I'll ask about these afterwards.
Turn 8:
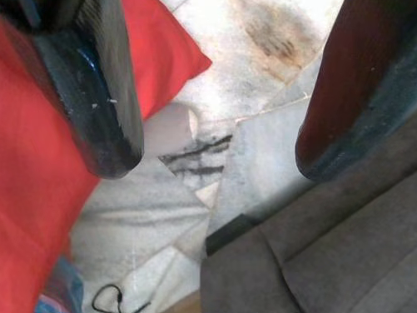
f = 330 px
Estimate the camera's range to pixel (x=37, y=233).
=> 31.4 cm
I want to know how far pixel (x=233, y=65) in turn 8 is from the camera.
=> 66.4 cm
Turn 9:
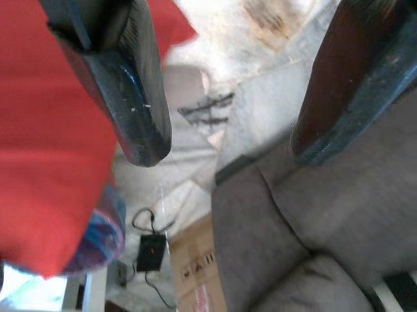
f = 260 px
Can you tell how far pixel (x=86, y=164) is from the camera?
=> 34.1 cm
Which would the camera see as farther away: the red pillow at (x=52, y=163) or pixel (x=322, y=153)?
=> the red pillow at (x=52, y=163)
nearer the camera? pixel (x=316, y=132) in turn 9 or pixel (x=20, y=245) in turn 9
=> pixel (x=316, y=132) in turn 9
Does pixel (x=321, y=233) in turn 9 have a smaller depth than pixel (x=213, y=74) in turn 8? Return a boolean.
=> true
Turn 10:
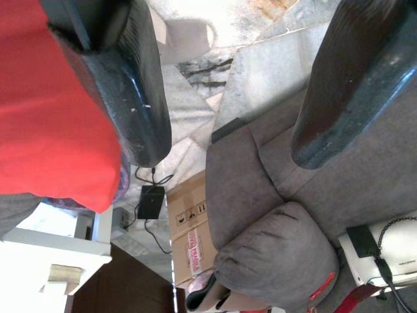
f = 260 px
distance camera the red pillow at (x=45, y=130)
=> 28.5 cm
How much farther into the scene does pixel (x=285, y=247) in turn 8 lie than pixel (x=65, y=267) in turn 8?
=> 10.9 cm
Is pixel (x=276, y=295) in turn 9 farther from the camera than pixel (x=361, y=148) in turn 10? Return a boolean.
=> false
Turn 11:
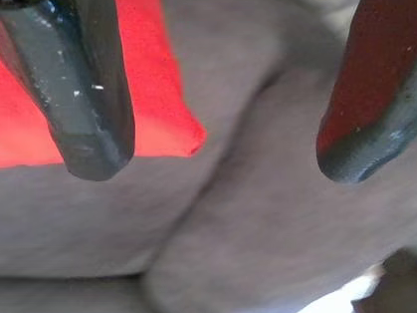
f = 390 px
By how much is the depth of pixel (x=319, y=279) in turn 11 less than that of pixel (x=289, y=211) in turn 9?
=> 8.7 cm
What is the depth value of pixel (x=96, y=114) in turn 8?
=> 6.4 cm
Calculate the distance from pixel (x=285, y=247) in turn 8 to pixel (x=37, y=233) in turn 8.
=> 50.6 cm
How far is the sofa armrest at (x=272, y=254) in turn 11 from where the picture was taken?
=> 49.5 cm
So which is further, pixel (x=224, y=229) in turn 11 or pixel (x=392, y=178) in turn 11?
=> pixel (x=224, y=229) in turn 11
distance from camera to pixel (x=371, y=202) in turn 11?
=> 43.6 cm
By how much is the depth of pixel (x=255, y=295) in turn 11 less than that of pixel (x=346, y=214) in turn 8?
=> 9.7 cm
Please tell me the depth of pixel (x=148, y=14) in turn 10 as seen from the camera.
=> 7.2 cm
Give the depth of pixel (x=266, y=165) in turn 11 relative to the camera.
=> 43.9 cm
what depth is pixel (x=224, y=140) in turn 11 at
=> 46.9 cm
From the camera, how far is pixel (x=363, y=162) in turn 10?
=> 61.8 cm
